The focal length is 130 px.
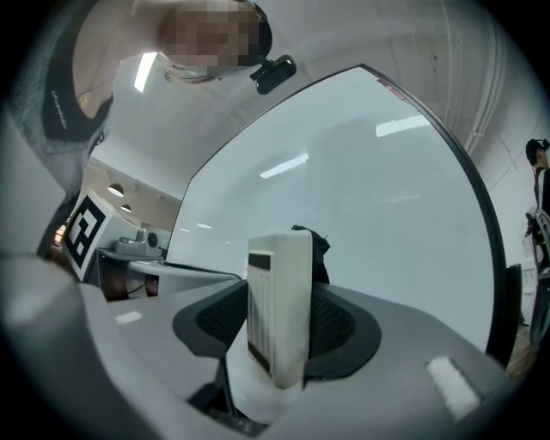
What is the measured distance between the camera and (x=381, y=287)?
10.6 centimetres

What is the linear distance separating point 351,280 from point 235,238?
258 mm

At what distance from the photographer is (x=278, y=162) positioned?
0.949 feet

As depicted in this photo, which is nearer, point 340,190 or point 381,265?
point 381,265

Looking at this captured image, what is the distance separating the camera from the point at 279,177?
10.65 inches

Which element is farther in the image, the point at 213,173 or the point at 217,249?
the point at 213,173

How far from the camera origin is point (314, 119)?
0.258 meters

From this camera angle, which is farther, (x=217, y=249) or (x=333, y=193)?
(x=217, y=249)

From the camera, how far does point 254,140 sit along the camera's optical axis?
40.9cm

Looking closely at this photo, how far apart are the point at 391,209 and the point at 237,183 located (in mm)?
374

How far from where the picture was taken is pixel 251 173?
1.147 ft

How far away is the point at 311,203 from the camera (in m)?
0.203

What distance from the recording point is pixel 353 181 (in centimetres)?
16.6

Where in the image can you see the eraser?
(282, 289)

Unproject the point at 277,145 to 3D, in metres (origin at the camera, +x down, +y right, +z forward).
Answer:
(-0.195, 0.006, 0.316)

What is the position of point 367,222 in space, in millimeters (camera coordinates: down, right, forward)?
(4, 113, 138)

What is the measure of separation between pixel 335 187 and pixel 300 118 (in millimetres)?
253

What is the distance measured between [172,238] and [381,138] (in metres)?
1.058
